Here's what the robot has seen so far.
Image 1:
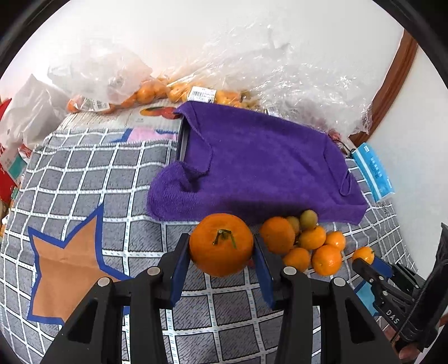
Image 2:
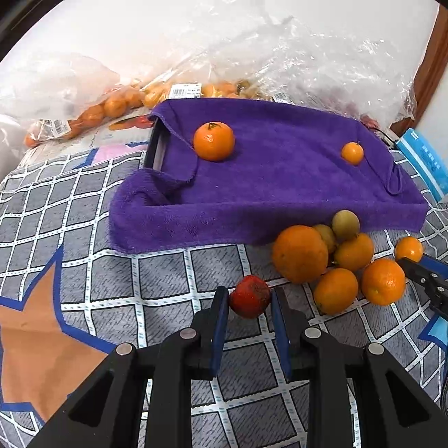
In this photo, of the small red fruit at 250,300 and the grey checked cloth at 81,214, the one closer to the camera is the small red fruit.
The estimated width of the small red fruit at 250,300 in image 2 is 0.8 in.
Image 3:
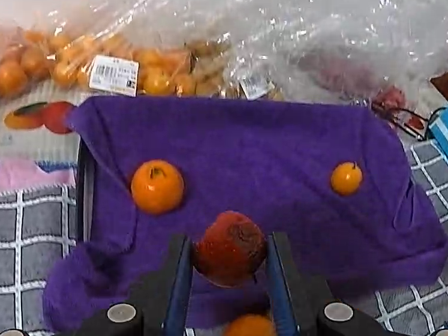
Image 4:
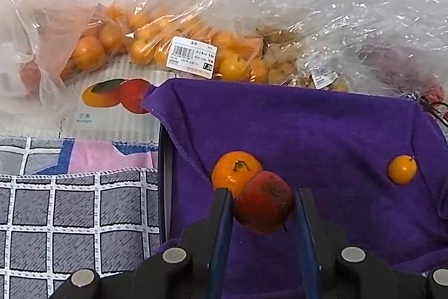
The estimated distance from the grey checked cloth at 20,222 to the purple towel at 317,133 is 12.1 in.
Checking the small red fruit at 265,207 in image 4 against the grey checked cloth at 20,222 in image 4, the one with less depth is the small red fruit.
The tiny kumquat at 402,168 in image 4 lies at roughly 11.9 in from the camera.
